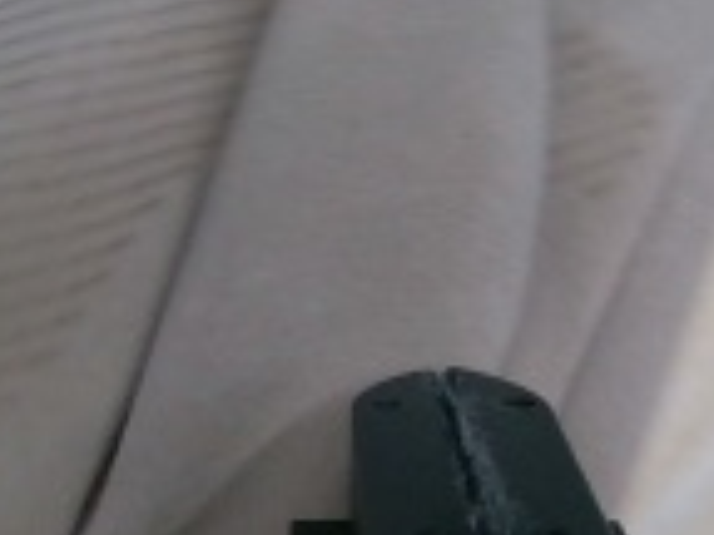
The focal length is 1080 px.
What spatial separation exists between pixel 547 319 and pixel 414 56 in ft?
0.121

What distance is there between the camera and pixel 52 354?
101 mm

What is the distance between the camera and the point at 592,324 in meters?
0.119

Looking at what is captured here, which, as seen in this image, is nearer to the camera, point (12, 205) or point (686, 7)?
point (12, 205)

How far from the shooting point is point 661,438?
0.123 m

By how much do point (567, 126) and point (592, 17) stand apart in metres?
0.020

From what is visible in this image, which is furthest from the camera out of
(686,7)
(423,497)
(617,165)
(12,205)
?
(686,7)

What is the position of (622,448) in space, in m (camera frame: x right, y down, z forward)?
(0.030, 0.021, 0.121)

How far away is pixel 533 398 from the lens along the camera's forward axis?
0.096m

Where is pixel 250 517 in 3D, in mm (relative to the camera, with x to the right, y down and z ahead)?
(-10, 23, 95)

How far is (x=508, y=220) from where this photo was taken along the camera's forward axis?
117 mm

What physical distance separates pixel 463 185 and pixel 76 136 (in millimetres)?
42

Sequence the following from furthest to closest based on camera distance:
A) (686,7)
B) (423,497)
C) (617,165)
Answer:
(686,7) > (617,165) > (423,497)

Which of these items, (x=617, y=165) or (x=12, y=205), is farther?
(x=617, y=165)

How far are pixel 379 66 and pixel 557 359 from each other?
41 mm

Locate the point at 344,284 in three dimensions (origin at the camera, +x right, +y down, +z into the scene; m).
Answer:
(-0.001, 0.002, 0.110)

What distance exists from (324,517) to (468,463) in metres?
0.017

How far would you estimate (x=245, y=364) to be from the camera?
0.103 meters

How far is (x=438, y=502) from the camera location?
0.081 m

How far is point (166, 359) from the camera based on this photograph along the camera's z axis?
0.103 meters

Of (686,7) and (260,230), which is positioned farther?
(686,7)

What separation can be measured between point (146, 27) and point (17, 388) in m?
0.049

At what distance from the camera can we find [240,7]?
13.2 cm
